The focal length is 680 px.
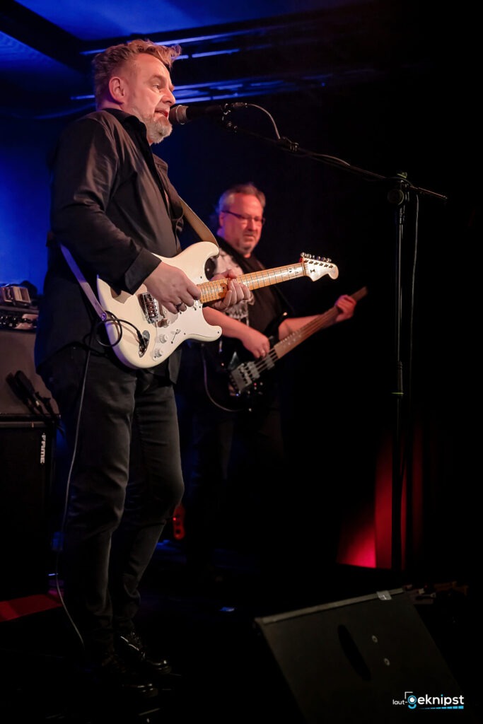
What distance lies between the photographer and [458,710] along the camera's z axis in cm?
168

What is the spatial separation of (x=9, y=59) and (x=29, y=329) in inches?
93.3

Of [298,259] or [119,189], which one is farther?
[298,259]

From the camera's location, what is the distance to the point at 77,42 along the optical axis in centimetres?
477

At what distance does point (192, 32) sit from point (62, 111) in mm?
1410

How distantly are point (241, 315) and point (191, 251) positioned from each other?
4.82ft

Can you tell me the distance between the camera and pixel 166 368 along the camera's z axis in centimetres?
244

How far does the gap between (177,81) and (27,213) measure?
5.28 ft

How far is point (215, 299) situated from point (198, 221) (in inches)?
15.9

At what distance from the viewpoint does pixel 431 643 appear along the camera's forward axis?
1.83 metres

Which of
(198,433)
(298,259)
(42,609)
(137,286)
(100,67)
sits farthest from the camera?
(298,259)

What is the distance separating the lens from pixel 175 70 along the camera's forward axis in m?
4.64

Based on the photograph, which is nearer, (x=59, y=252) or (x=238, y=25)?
(x=59, y=252)

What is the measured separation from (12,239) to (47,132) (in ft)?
3.08

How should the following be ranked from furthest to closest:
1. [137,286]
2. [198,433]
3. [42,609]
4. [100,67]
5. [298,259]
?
[298,259], [198,433], [42,609], [100,67], [137,286]

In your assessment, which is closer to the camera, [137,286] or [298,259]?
[137,286]

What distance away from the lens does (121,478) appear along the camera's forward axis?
2189mm

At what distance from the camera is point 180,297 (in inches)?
89.2

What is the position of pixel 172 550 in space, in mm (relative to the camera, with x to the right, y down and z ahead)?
(-471, 1293, 4680)

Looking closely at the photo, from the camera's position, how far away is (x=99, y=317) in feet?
7.38

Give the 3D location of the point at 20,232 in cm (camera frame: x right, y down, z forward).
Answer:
(-172, -101, 532)

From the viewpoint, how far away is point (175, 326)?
2.47 metres

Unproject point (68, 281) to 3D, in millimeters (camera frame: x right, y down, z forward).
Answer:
(-579, -272, 2287)
